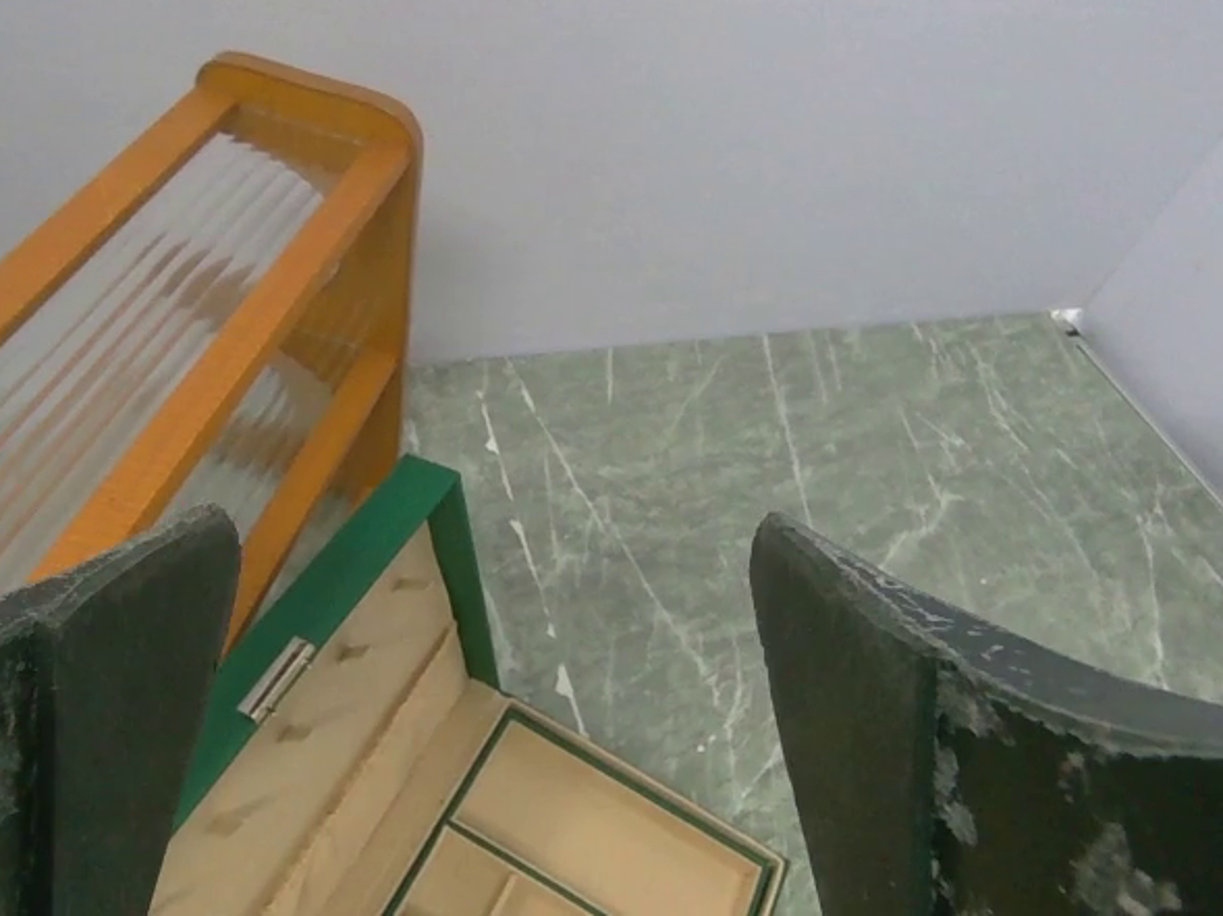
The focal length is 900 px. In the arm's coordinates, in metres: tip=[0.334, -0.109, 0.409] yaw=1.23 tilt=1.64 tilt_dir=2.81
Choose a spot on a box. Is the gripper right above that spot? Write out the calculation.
Box: pixel (391, 792)
Going straight down, the gripper lands: below the picture
Error right in the picture ≈ -0.012 m
Error up in the picture ≈ 0.079 m
Picture right, in the arm's axes = (cos(yaw), sin(yaw)) = (cos(1.23), sin(1.23)) = (0.334, 0.942)
Picture up, in the arm's axes = (-sin(yaw), cos(yaw)) = (-0.942, 0.334)
Move = error right × picture right + error up × picture up = -0.012 × (0.334, 0.942) + 0.079 × (-0.942, 0.334) = (-0.078, 0.015) m
New position = tip + move = (0.334, -0.109) + (-0.078, 0.015) = (0.256, -0.094) m
Distance to move = √((-0.078)² + 0.015²) = 0.079 m
Lined up (within 0.02 m)? 0.079 ≥ 0.02, so no
